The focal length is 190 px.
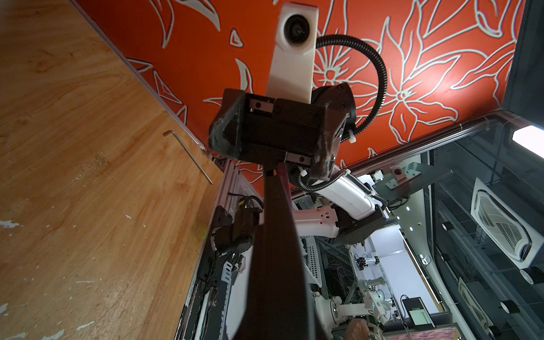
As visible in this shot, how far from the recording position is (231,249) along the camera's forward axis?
47.5 centimetres

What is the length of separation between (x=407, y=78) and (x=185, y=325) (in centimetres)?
81.3

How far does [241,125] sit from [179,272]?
1.199ft

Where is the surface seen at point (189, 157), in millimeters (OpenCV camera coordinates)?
(-254, -18, 554)

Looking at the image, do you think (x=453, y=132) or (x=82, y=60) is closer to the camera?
(x=82, y=60)

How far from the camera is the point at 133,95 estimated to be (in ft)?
1.50

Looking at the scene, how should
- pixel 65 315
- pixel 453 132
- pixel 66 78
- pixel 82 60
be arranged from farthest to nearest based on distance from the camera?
1. pixel 453 132
2. pixel 82 60
3. pixel 66 78
4. pixel 65 315

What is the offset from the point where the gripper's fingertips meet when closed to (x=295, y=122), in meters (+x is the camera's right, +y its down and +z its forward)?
(0.020, -0.090, 0.099)

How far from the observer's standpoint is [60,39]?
0.36m

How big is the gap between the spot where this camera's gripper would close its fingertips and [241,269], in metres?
0.55

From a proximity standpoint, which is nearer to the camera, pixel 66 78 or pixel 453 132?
pixel 66 78

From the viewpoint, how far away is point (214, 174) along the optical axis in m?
0.63

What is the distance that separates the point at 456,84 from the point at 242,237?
30.08 inches

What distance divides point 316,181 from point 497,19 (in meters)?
0.65

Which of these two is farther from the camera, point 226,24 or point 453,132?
point 453,132

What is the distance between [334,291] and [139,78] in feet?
2.13

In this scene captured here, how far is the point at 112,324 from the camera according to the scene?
0.923 feet

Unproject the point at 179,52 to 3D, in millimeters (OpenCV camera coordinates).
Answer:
(-273, -291, 535)

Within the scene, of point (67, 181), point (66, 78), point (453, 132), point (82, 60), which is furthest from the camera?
point (453, 132)

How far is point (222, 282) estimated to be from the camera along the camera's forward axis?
7.7cm

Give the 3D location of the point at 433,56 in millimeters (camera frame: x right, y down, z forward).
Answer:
(447, -285, 543)

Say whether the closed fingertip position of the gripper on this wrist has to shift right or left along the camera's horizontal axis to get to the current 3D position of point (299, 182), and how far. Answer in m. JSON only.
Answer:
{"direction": "right", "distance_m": 0.038}

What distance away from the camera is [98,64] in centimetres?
40.7

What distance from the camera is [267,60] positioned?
54.8 centimetres

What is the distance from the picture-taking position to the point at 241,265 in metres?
0.58

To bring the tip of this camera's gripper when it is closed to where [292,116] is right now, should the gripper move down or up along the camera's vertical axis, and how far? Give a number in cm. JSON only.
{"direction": "up", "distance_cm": 9.5}

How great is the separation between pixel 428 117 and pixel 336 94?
1.958 feet
